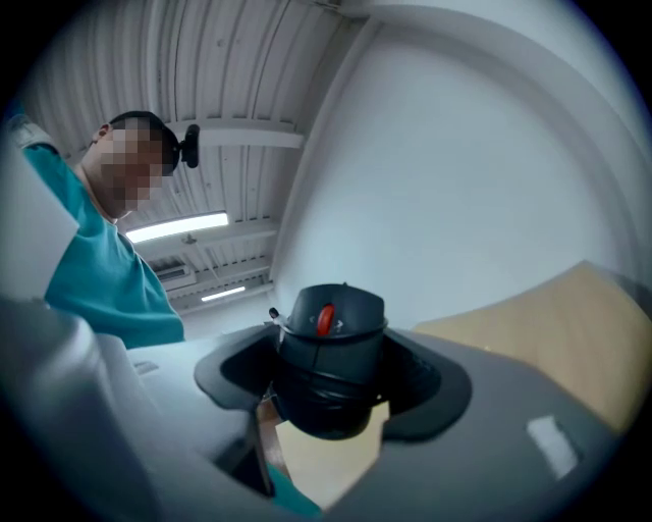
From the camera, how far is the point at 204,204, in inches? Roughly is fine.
68
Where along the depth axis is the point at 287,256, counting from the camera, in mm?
2843
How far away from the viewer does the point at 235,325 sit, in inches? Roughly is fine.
163
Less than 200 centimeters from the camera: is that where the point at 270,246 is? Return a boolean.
False
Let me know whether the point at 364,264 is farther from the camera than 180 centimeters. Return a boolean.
False
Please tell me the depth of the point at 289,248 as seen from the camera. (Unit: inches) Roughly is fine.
105
